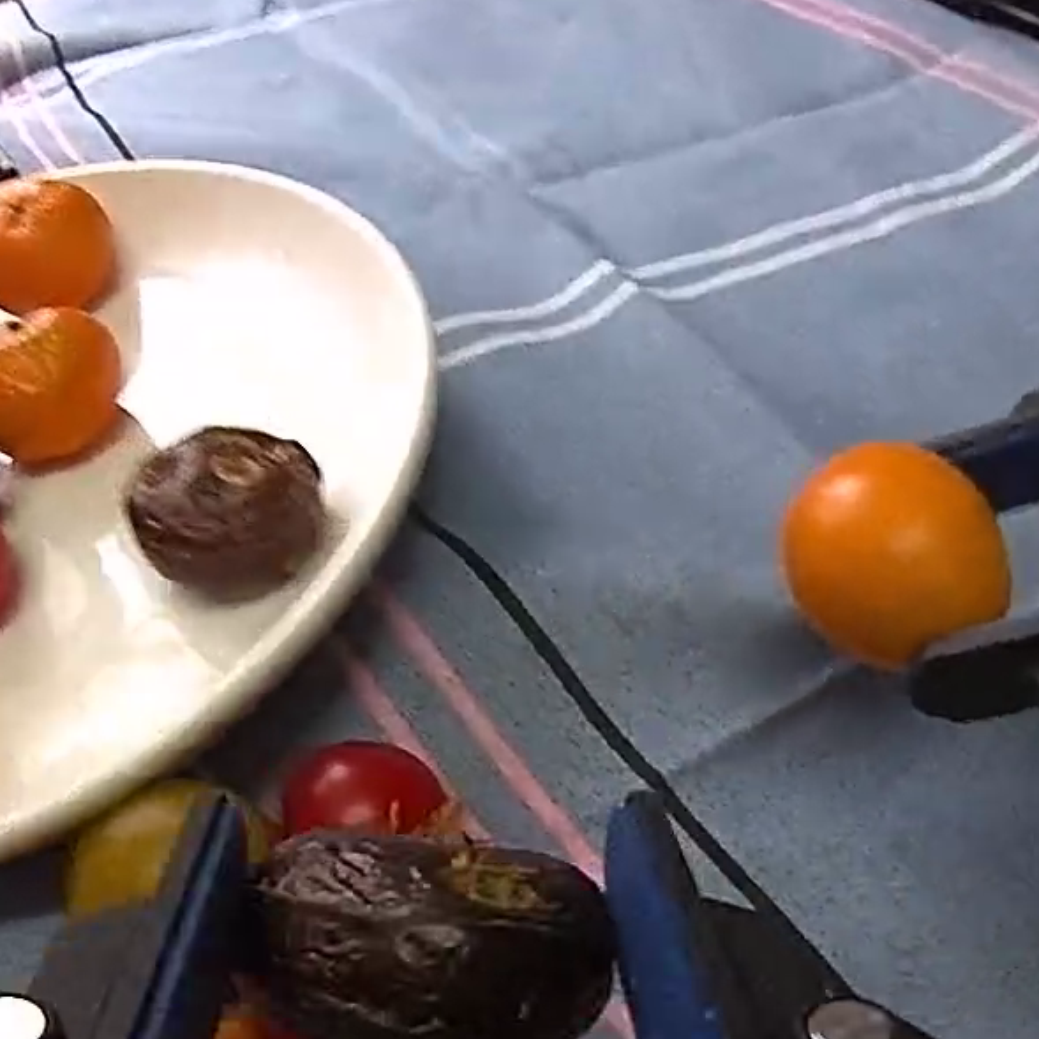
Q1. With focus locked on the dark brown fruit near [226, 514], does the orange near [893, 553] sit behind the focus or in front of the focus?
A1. In front of the focus

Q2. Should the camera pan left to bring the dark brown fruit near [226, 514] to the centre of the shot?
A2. Yes

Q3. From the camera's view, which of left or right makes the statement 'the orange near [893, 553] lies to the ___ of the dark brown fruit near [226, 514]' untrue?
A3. Left

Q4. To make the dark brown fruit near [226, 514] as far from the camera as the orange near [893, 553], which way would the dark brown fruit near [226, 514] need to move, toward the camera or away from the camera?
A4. Toward the camera

